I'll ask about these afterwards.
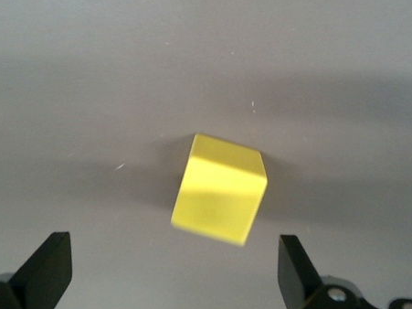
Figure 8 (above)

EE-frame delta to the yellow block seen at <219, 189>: Right: 0.9 in, then up: 0.3 in, then forward: 2.2 in
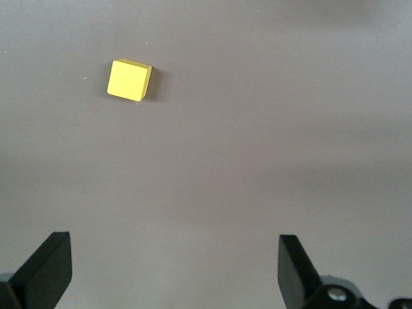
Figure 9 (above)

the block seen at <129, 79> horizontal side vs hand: Left
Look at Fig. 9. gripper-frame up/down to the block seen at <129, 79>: Up: 2.7 in
